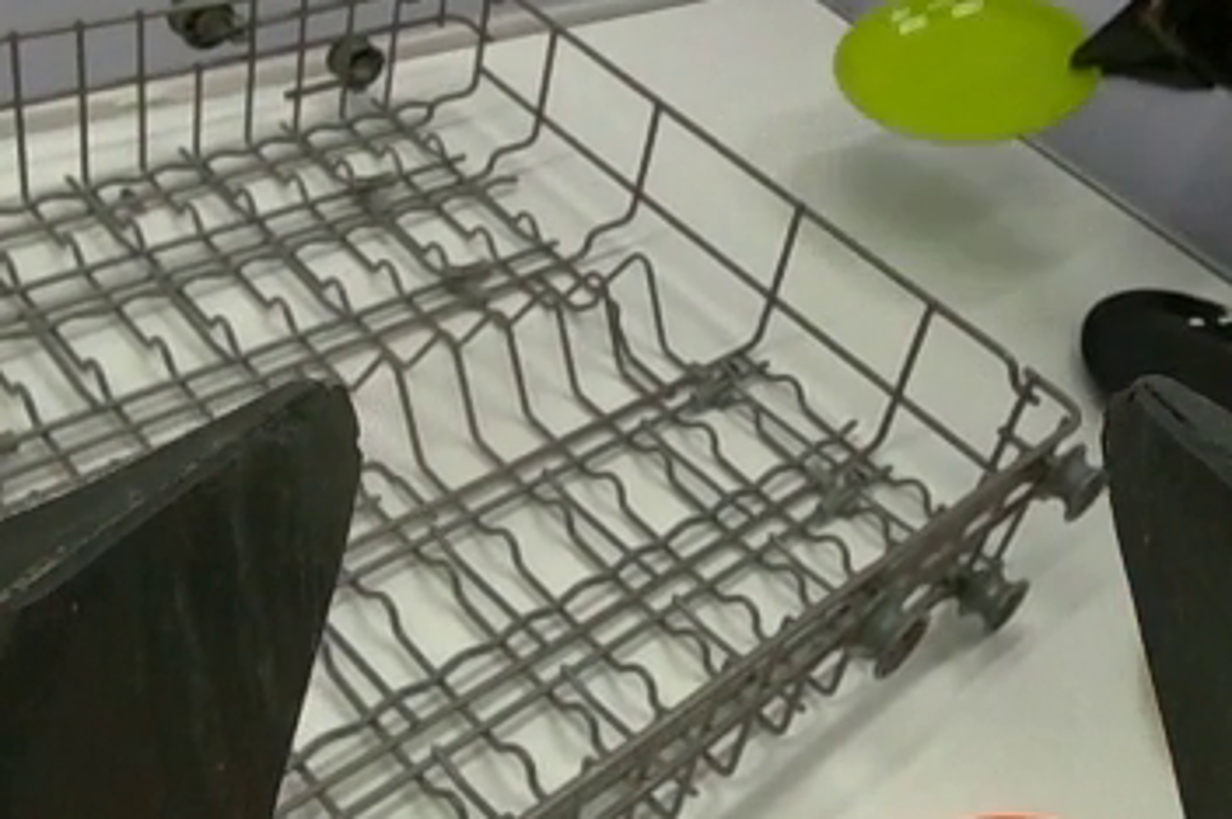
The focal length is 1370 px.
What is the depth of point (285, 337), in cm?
61.8
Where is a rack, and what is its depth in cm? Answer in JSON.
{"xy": [691, 460], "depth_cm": 62.1}
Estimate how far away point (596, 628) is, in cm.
53.5
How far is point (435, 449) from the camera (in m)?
0.590
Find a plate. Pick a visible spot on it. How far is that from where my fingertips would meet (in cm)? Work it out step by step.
Where the fingertips would meet: pixel (729, 400), depth ~ 14.9 cm
Plate: pixel (964, 64), depth ~ 75.6 cm
Ahead = object depth - fingertip depth = 75.6 - 14.9 = 60.7 cm
Right of the fingertips ~ 10.5 cm
Down from the fingertips ~ -11.9 cm
Distance = sqrt(ahead**2 + right**2 + down**2) = sqrt(60.7**2 + 10.5**2 + (-11.9)**2) = 62.7 cm
